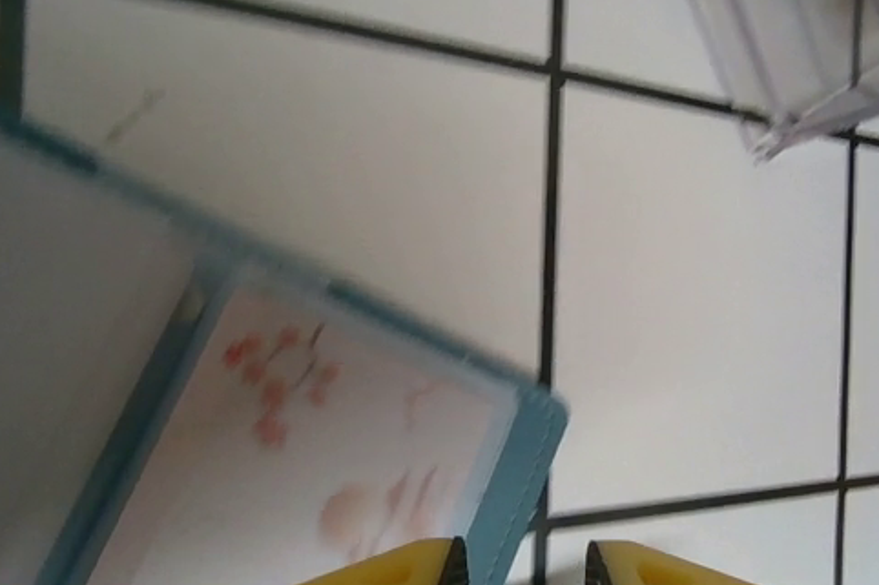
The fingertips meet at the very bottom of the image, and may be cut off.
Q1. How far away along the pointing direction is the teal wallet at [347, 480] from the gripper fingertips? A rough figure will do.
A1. 3 centimeters

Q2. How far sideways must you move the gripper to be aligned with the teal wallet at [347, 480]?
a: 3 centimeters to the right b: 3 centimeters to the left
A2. b

